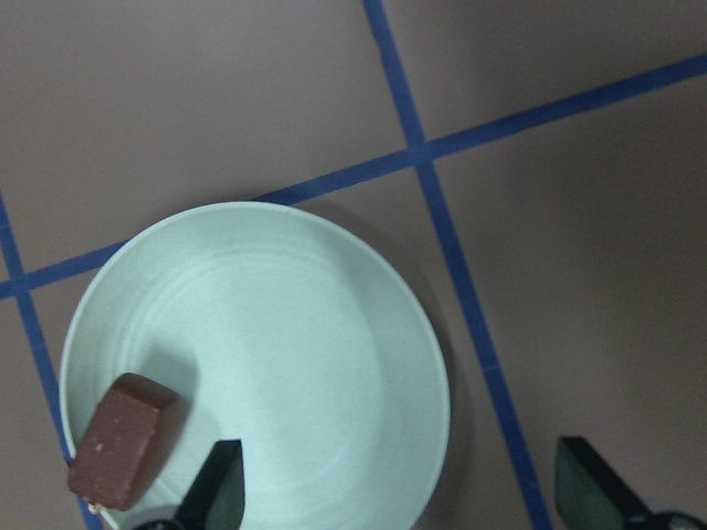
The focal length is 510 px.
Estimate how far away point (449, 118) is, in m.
0.264
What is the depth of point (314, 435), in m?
0.272
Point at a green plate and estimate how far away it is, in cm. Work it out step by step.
Location: (298, 347)
Endpoints: (62, 366), (443, 366)
Span in the image = 443 − 62 = 381 px
True span ≈ 19.5 cm
Distance from the camera = focal length × true span / span in the image = 510 × 19.5 / 381 = 26.1 cm
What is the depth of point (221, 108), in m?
0.277
